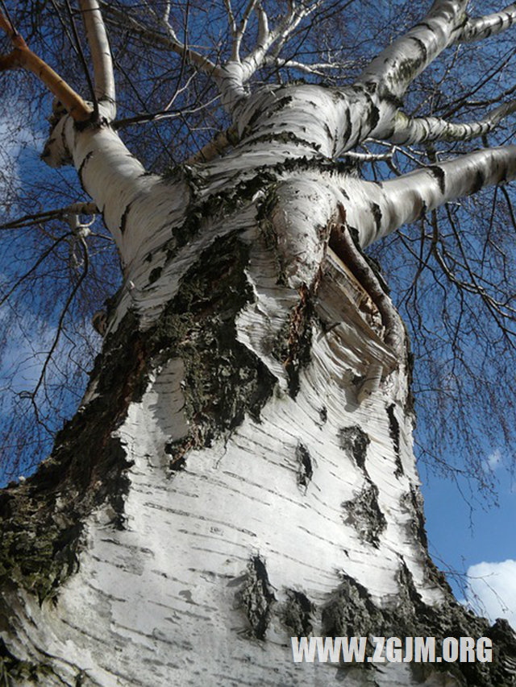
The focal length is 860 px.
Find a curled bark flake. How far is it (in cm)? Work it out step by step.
Position in the image: (257, 597)
Edges: (255, 556), (259, 639)
Size in the image = √((259 - 255)² + (639 - 556)²) = 83 px
Physical size ≈ 10.0 cm
Depth = focal length · physical size / size in the image = 860 · 10.0 / 83 = 103.6 cm
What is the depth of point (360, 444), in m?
1.349
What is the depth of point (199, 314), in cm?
139.6
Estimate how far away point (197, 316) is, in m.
1.389
